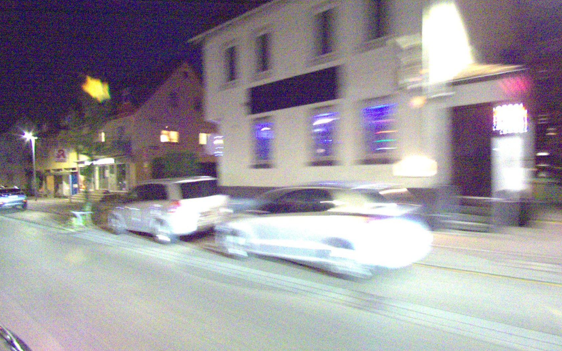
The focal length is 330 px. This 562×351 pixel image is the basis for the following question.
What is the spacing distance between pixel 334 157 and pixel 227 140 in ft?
16.8

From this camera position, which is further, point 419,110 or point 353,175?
point 353,175

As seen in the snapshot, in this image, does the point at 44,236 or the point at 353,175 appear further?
the point at 44,236

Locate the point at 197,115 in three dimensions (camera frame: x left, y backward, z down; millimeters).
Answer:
(7622, -30713, -5297)

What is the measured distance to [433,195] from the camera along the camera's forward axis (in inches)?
325

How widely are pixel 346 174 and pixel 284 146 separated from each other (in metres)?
2.56

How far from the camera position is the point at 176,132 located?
2917 cm

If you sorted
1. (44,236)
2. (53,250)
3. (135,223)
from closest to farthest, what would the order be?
(53,250) < (135,223) < (44,236)

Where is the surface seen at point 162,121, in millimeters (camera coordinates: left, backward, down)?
(9880, -28113, -4380)

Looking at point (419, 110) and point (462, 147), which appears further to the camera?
point (462, 147)

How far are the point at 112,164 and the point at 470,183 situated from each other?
1063 inches

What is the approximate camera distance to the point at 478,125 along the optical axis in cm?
1148

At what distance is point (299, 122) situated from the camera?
437 inches

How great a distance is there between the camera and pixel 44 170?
41730 millimetres

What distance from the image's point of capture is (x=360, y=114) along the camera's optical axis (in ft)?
31.7

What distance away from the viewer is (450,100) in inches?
331

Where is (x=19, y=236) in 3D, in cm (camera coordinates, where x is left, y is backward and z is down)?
(833, -1067, 190)

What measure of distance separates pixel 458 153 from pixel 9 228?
16.3 m

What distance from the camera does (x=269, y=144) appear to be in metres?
12.2

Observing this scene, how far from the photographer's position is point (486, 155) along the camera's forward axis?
12.5 meters

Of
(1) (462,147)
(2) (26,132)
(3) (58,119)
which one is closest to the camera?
(1) (462,147)

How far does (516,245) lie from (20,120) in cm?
6393

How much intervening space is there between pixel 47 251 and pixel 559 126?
19.4 metres
